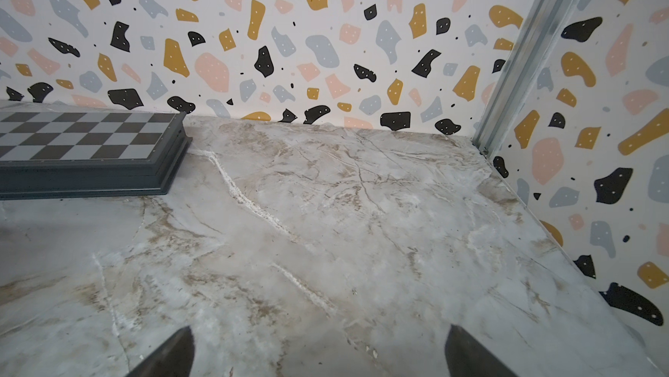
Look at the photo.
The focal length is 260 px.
How far must the fingertips go to be at the black-and-grey chessboard at (27,154) (cm)? No need to be exact. Leave out the unit. 36
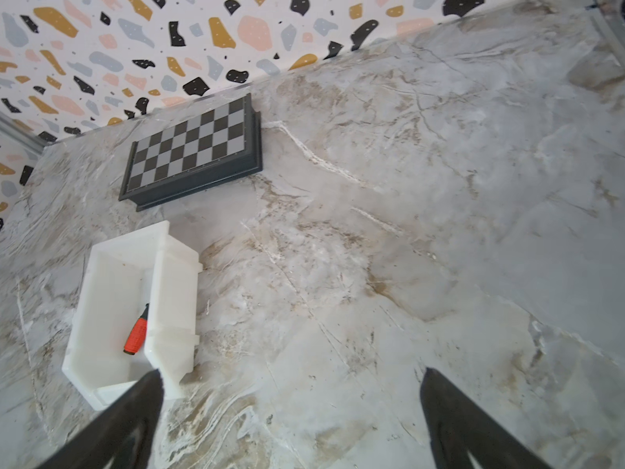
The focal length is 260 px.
How far must the fingertips go to be at the white bin at (142,269) (cm)? No need to be exact. Leave out the unit. 37
